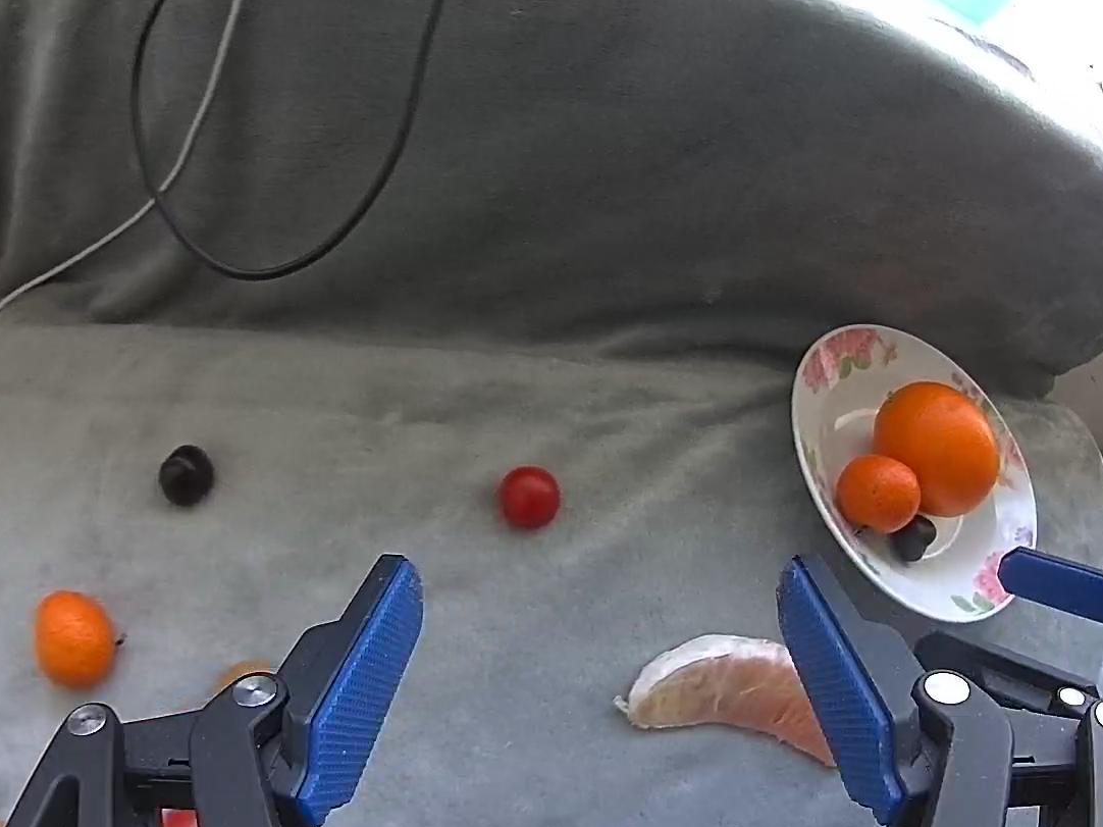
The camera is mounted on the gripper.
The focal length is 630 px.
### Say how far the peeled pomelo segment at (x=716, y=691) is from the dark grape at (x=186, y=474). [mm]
About 223 millimeters.

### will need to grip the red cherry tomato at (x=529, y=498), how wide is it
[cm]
About 2.6 centimeters across.

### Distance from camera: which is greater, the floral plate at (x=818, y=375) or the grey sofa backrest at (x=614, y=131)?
The more distant is the floral plate.

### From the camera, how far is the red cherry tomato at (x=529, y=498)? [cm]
Maybe 24.4 centimeters.

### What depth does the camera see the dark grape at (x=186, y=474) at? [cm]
It's roughly 20.5 centimeters from the lens.

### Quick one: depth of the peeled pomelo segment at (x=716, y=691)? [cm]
The peeled pomelo segment at (x=716, y=691) sits about 22.2 centimeters away.

